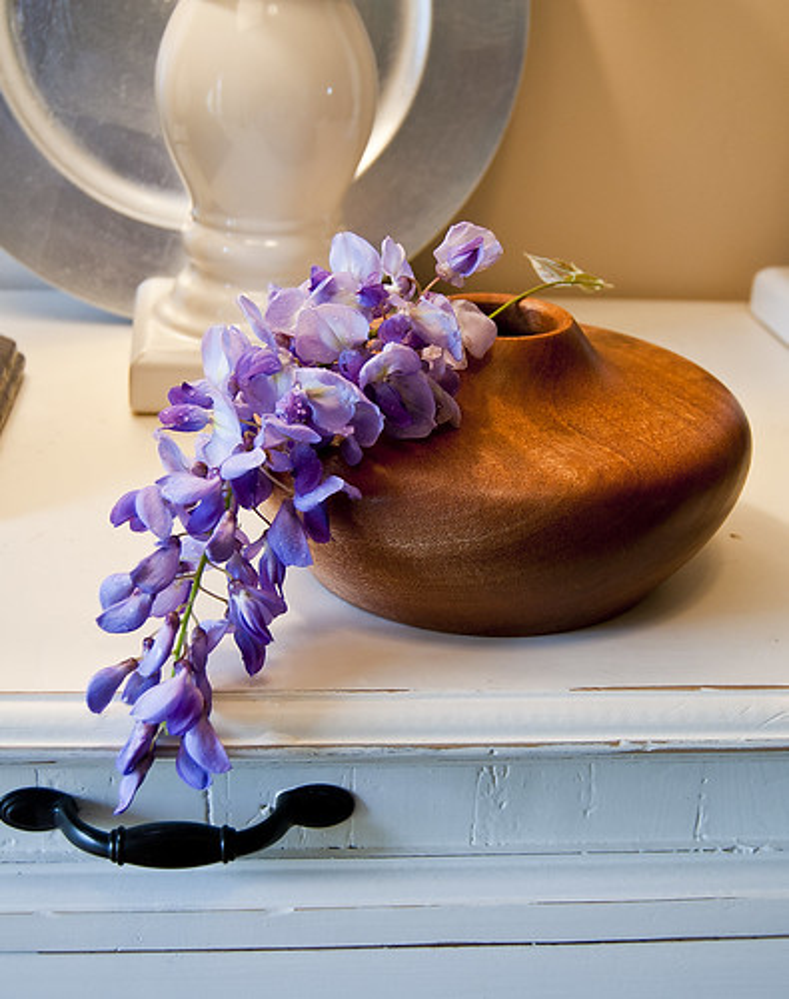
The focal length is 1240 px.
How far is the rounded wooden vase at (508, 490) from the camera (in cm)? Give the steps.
Edge pixels: (668, 350), (403, 625)
Actual size: about 13.1 cm
Size in pixels = sqrt((668 - 403)^2 + (625 - 350)^2) = 382 px
Depth = focal length * actual size / size in pixels = 1240 * 13.1 / 382 = 42.5 cm
